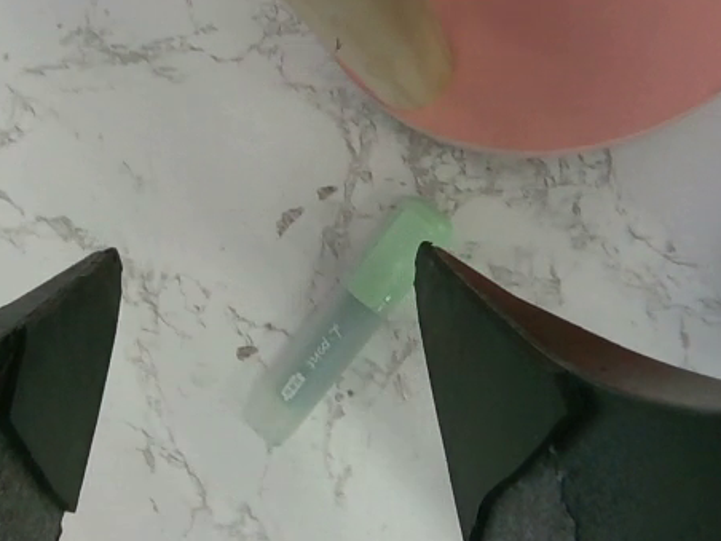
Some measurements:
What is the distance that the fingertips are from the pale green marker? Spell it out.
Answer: One hundred ten millimetres.
